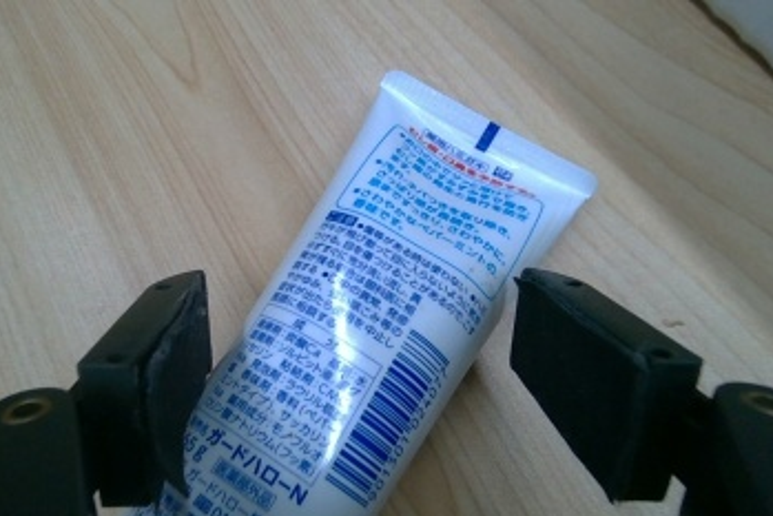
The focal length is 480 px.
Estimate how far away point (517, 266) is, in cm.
10.5
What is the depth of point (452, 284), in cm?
9.9
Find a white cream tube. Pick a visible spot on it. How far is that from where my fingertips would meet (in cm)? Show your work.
Where the fingertips would meet: pixel (360, 302), depth: about 11.2 cm
White cream tube: pixel (384, 333), depth: about 9.3 cm
Ahead = object depth - fingertip depth = 9.3 - 11.2 = -1.9 cm
Right of the fingertips: about 0.3 cm
Down from the fingertips: about 0.4 cm
Distance = sqrt(ahead^2 + right^2 + down^2) = sqrt((-1.9)^2 + 0.3^2 + 0.4^2) = 2.0 cm
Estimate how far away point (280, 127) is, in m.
0.139
